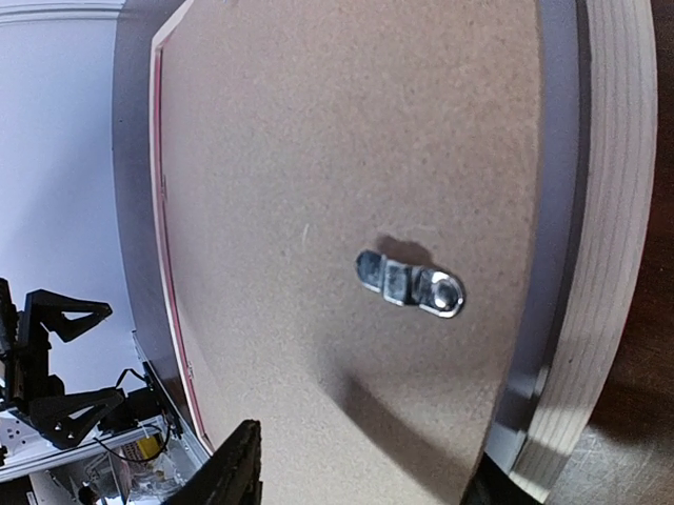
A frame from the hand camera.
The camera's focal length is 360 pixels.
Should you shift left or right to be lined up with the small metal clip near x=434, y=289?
right
